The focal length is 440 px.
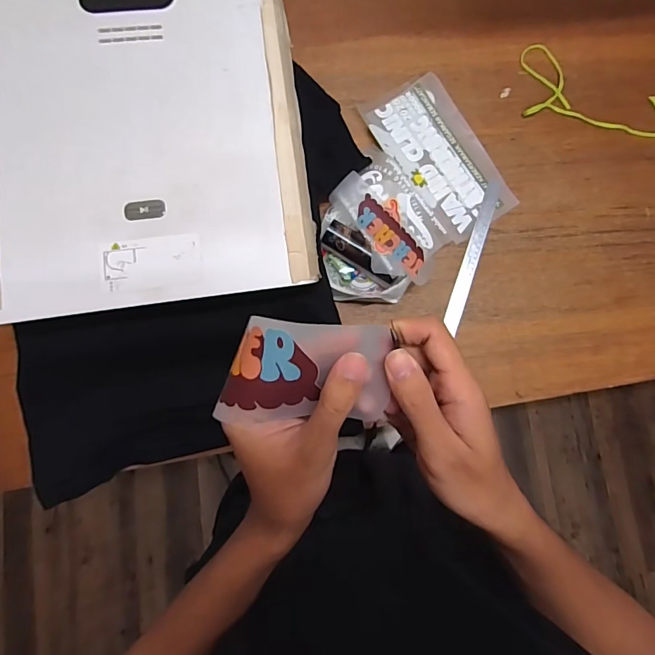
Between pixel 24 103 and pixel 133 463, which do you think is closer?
pixel 24 103

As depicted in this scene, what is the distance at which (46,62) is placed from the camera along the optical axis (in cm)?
56.8

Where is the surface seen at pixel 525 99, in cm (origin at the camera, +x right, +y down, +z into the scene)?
(36.6, -42.1, 75.3)

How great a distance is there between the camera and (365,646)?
1.550ft

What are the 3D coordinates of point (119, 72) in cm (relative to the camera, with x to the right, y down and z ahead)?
(-27.6, -34.2, 57.8)

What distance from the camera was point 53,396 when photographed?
0.675 meters

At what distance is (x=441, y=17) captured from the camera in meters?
0.763

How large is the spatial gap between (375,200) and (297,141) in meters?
0.158

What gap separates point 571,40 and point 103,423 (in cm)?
106.1

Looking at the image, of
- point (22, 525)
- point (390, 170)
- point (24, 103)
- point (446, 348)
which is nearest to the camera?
point (446, 348)

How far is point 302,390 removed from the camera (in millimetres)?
264

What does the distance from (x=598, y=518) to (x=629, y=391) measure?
44.3 cm

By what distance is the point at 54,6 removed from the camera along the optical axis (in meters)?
0.574

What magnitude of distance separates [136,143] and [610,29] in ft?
2.946

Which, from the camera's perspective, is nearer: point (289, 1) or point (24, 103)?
point (24, 103)

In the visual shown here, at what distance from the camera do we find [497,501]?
26.4cm

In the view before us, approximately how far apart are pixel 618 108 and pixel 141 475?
157.9cm

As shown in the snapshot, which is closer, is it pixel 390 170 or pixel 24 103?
pixel 24 103

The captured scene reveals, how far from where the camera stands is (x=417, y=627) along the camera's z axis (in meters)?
0.460

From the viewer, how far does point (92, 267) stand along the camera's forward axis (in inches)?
22.03

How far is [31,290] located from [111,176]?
16.8 cm

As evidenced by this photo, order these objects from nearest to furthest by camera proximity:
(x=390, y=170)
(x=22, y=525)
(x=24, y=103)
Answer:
(x=24, y=103)
(x=390, y=170)
(x=22, y=525)

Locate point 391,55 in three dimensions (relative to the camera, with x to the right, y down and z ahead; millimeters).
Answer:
(119, -500, 759)
